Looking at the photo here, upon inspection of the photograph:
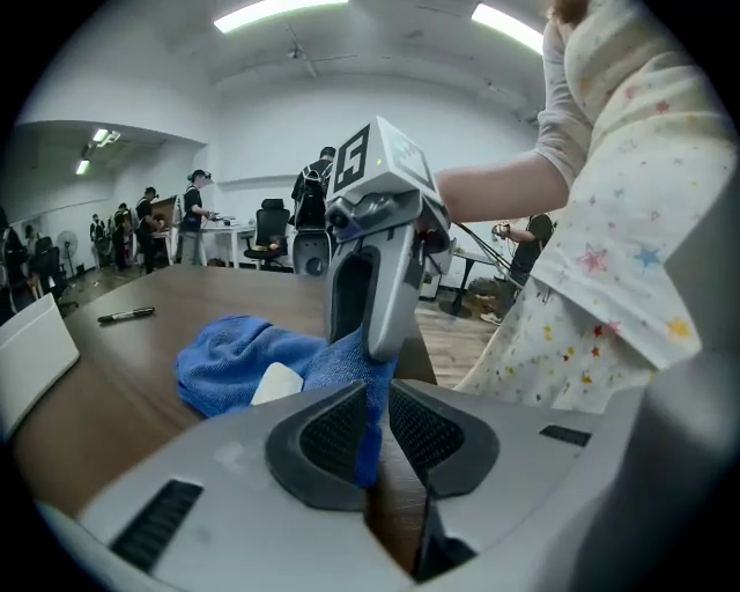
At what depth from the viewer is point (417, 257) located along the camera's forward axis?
0.131m

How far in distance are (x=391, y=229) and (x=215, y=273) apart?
1.633 feet

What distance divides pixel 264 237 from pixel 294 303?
2.518m

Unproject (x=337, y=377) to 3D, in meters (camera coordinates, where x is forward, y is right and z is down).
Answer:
(0.127, -0.028, 0.063)

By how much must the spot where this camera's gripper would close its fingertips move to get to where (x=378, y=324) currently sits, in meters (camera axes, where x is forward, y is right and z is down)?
(0.001, -0.005, -0.035)

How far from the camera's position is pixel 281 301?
0.288 meters

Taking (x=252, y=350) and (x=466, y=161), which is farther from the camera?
(x=466, y=161)

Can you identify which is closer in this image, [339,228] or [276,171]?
[339,228]

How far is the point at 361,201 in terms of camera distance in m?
0.138

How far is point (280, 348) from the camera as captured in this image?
0.493 feet

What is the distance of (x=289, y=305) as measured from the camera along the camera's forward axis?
0.913ft

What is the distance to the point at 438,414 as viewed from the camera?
0.205 feet

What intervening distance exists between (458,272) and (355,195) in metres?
2.703

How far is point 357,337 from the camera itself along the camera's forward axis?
0.131 metres

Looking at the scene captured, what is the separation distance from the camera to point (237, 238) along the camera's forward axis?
2.096 metres

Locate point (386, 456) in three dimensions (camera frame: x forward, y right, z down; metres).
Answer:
(0.099, 0.009, 0.115)

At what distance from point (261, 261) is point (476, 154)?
3.529 m

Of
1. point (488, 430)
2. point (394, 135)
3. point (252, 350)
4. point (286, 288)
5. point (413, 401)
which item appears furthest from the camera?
point (286, 288)

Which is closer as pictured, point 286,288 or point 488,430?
point 488,430

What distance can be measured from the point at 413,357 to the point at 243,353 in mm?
179

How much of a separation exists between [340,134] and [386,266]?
8.764ft

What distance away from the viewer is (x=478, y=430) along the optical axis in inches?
1.79

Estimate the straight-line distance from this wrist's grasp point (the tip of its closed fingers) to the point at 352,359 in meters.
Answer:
0.027

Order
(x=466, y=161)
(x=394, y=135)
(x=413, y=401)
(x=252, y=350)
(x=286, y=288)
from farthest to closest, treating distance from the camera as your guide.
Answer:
1. (x=466, y=161)
2. (x=286, y=288)
3. (x=252, y=350)
4. (x=394, y=135)
5. (x=413, y=401)

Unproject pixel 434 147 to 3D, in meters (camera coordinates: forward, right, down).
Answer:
(1.814, 0.791, -1.954)

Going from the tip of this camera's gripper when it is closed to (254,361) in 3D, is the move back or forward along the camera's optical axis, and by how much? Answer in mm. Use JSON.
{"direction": "forward", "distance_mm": 28}

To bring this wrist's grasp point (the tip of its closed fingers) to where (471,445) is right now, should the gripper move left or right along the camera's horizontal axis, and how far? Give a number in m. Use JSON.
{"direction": "right", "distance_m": 0.023}
